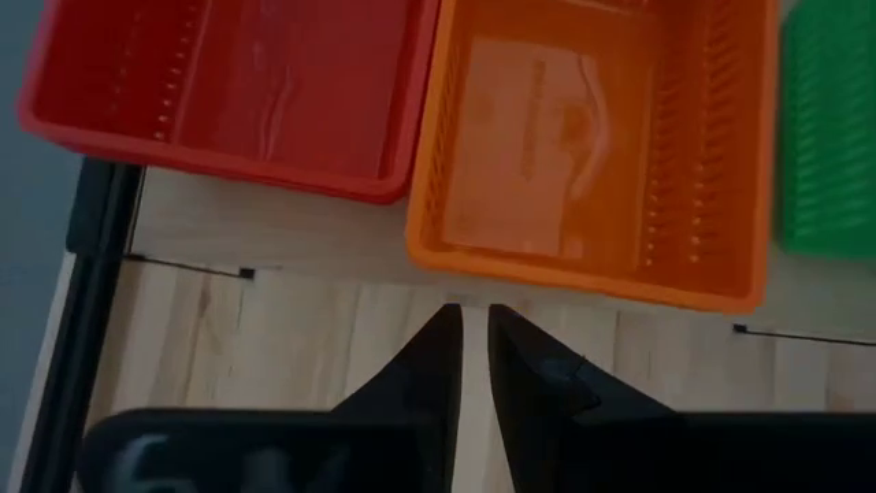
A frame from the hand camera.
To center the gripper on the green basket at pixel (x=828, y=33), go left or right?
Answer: right
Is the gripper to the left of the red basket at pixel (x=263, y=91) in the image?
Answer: no
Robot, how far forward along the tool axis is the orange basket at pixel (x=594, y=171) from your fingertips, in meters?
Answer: 0.111
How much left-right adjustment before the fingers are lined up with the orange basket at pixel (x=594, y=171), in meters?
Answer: right 0.061
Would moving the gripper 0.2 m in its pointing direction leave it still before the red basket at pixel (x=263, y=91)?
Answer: no
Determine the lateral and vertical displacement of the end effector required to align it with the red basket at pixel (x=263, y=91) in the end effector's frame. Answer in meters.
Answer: left 0.088; up 0.055
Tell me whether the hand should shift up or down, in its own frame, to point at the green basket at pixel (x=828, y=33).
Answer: up
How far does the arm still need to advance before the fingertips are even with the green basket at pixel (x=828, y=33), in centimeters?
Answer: 12.5
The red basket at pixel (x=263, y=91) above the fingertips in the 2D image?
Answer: yes
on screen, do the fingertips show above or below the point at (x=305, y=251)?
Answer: below
